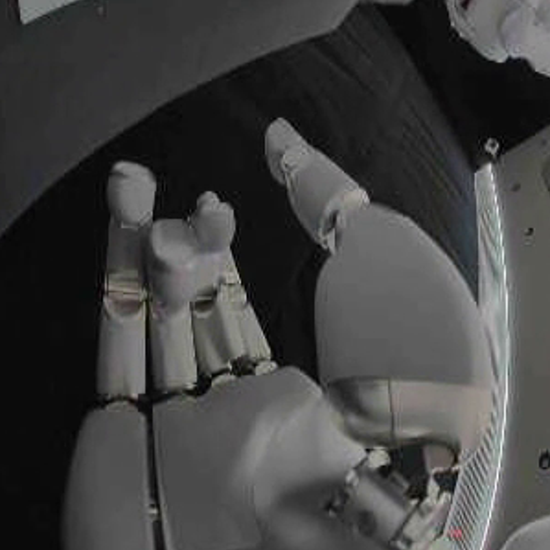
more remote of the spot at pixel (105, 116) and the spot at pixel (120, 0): the spot at pixel (105, 116)
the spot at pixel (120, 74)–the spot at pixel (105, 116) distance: 4.7 centimetres
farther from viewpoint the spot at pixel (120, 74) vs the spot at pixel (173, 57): the spot at pixel (173, 57)
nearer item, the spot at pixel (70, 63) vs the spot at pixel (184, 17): the spot at pixel (70, 63)
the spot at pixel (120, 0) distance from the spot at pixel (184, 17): 9.1 centimetres
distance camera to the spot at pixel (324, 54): 154.8 centimetres
